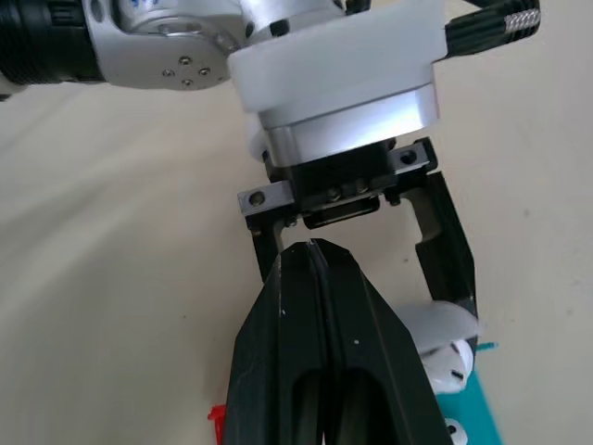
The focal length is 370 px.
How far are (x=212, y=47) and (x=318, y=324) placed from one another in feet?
0.47

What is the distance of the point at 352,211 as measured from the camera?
14.6 centimetres

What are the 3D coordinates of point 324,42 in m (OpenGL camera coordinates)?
(0.008, 0.041, -0.083)

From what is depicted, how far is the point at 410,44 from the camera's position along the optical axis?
3.35 inches

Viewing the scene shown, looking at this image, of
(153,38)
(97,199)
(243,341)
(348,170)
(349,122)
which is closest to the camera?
(243,341)

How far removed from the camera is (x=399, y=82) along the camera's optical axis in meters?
0.09

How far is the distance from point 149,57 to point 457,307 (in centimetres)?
17.0

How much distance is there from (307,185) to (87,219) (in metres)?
0.21

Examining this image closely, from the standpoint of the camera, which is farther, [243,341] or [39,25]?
[39,25]

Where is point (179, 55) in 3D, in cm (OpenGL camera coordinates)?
(-5.1, 7.6, -16.8)

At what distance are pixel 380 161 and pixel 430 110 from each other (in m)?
0.03

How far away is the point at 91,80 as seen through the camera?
177mm

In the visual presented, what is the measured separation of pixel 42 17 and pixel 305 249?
158mm

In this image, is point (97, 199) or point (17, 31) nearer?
point (17, 31)

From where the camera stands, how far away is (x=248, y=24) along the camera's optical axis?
0.464ft

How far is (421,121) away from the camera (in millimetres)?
96

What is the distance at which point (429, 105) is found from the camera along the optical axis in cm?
9.5

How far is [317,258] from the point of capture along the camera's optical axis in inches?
3.23

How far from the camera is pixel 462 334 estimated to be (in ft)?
0.43

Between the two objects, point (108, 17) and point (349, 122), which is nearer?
point (349, 122)

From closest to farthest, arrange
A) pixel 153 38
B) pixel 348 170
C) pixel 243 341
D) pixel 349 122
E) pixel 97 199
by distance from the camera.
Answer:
pixel 243 341 → pixel 349 122 → pixel 348 170 → pixel 153 38 → pixel 97 199

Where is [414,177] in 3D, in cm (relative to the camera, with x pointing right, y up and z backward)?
(4.9, 1.7, -14.3)

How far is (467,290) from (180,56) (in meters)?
0.16
